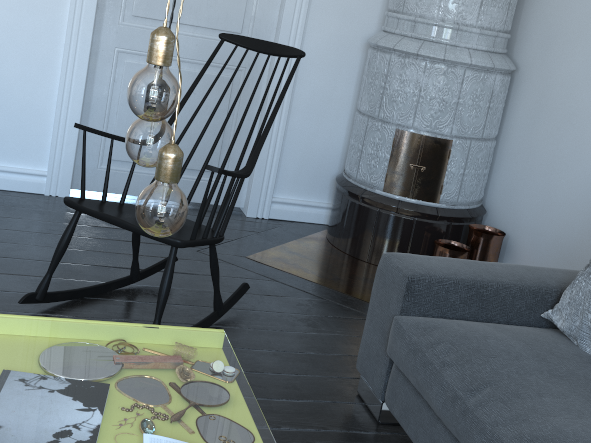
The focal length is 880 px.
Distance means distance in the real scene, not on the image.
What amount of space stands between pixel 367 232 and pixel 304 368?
4.50ft

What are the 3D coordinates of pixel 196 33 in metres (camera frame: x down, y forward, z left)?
(-0.95, 4.38, 0.50)

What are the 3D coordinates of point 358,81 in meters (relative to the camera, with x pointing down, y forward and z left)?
(-0.74, 4.63, -0.33)

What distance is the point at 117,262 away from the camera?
11.9ft

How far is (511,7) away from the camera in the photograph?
162 inches

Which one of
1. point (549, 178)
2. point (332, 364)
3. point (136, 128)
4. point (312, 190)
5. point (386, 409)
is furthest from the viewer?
point (312, 190)

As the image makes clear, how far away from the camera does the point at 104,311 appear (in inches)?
123

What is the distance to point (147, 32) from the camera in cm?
431

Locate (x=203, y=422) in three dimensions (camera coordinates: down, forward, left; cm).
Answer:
(242, 1086, 112)

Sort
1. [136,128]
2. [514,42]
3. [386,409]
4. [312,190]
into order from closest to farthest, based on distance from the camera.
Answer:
1. [136,128]
2. [386,409]
3. [514,42]
4. [312,190]

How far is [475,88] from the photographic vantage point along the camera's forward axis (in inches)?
160

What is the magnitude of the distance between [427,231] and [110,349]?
267 inches

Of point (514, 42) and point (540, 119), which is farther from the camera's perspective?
point (514, 42)

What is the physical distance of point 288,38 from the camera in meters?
4.43

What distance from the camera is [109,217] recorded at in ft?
9.36

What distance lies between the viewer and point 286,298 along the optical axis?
142 inches

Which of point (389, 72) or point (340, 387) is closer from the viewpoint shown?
point (340, 387)

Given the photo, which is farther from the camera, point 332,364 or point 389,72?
point 389,72

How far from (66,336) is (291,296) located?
679cm

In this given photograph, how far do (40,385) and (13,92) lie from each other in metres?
6.22

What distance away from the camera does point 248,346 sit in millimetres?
3075

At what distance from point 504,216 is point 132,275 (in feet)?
6.16

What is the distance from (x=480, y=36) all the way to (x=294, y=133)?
1.11 metres
